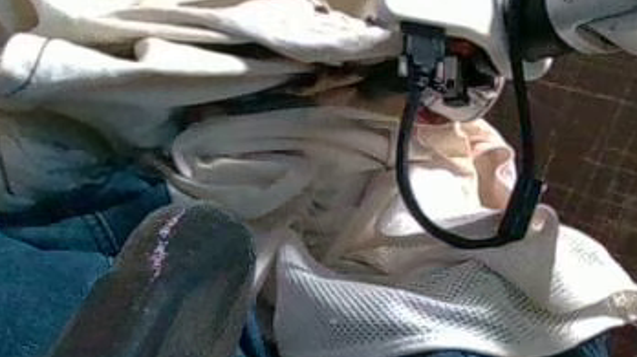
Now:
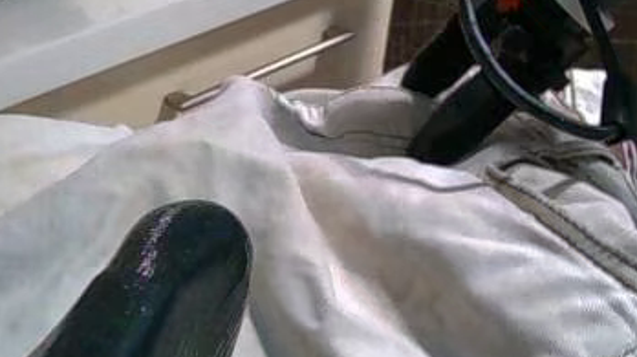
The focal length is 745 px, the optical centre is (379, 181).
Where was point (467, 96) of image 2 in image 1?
moved
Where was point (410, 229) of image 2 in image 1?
moved
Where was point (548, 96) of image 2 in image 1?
moved
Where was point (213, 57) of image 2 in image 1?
hidden
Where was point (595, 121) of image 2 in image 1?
moved
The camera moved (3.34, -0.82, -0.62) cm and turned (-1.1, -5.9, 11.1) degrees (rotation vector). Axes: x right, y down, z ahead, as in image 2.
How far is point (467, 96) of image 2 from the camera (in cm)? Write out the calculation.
Match in image 1: it moved, so can't triangulate
Depth by eye ~ 33.4 cm
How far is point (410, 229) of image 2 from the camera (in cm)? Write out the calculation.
Match in image 1: it moved, so can't triangulate
Depth by eye ~ 27.9 cm
